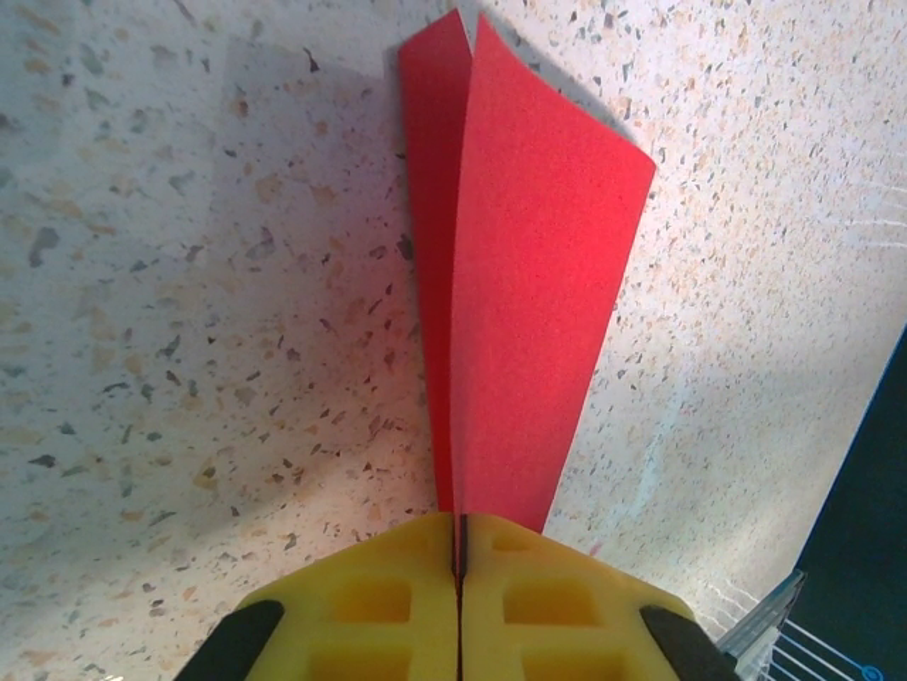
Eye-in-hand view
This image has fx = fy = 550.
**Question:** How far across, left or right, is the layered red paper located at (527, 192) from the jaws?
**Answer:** 1.3 centimetres to the right, more or less.

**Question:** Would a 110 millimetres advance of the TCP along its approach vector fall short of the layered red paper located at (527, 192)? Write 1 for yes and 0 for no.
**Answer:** 0

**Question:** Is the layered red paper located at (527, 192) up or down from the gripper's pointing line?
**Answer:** It's up.

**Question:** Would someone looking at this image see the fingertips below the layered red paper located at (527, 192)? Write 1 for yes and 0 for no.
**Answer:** 1.

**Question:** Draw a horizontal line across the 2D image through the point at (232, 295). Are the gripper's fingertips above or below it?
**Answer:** The gripper's fingertips appear below the point at (232, 295) in the 2D image.

